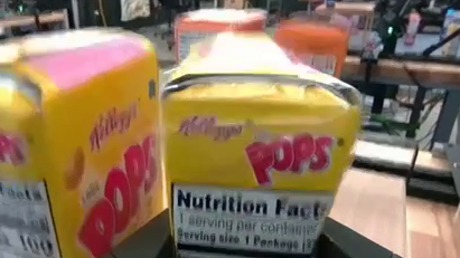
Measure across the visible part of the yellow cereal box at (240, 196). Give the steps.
Real size ≈ 3.4 cm
Opposite edges: (171, 196), (332, 196)
Size in the image = 332 - 171 = 161 px
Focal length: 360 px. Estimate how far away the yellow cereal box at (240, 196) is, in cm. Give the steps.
Distance = focal length * real size / size in the image = 360 * 3.4 / 161 = 7.6 cm
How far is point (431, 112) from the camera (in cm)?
268.3
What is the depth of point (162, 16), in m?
5.702
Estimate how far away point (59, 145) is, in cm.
9.2
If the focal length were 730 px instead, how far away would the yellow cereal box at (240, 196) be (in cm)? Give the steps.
Distance = focal length * real size / size in the image = 730 * 3.4 / 161 = 15.4 cm
